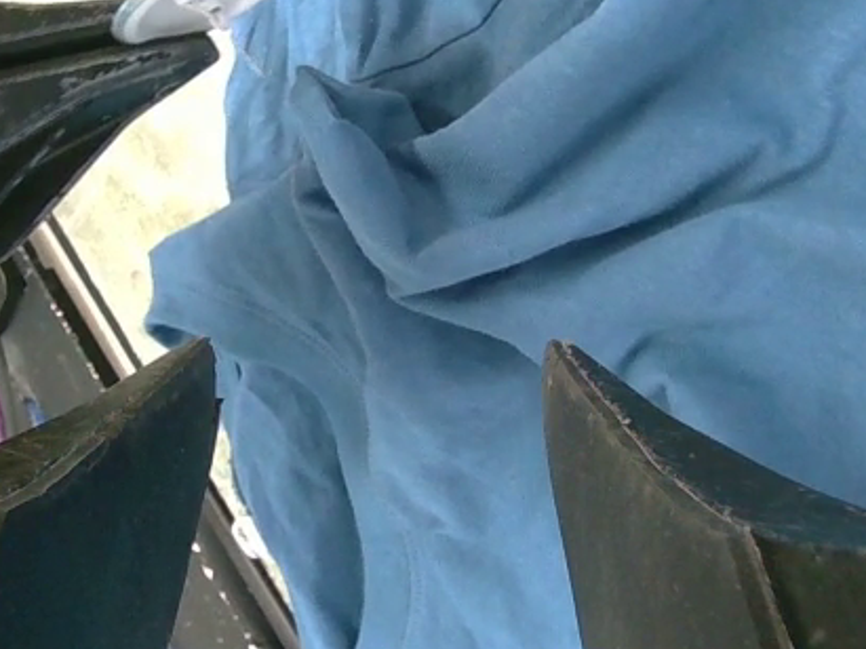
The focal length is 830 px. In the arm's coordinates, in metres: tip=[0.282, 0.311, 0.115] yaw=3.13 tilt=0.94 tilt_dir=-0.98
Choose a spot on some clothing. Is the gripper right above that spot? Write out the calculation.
Clothing: pixel (664, 72)
Going straight down, the gripper lands at: (539, 308)
Gap right in the picture ≈ 0.022 m
Gap up in the picture ≈ 0.054 m
Picture right, in the arm's axes = (cos(yaw), sin(yaw)) = (cos(3.13), sin(3.13)) = (-1.000, 0.012)
Picture up, in the arm's axes = (-sin(yaw), cos(yaw)) = (-0.012, -1.000)
Move = gap right × picture right + gap up × picture up = 0.022 × (-1.000, 0.012) + 0.054 × (-0.012, -1.000) = (-0.023, -0.054) m
Target = tip + move = (0.282, 0.311) + (-0.023, -0.054) = (0.259, 0.257) m
Length of the move = √((-0.023)² + (-0.054)²) = 0.059 m
Lined up (within 0.02 m)? 0.059 ≥ 0.02, so no
